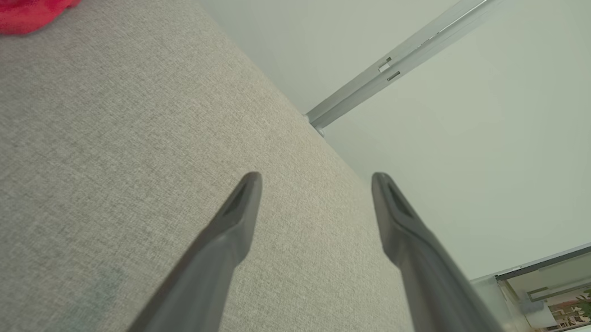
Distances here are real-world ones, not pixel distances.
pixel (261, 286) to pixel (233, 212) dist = 14cm
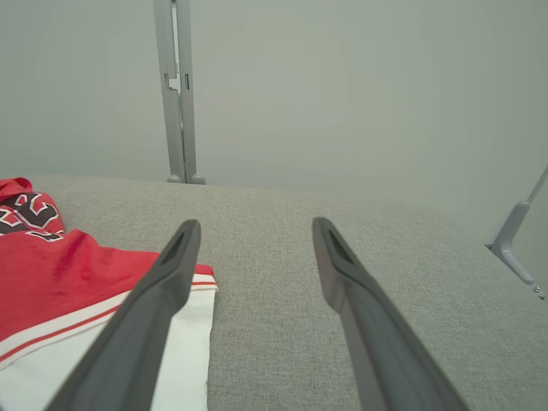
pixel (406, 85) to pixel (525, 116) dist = 32cm
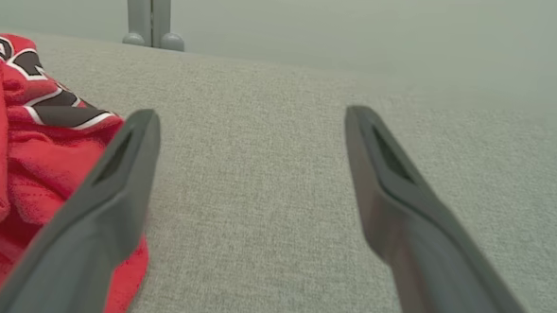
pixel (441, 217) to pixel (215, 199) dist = 22cm
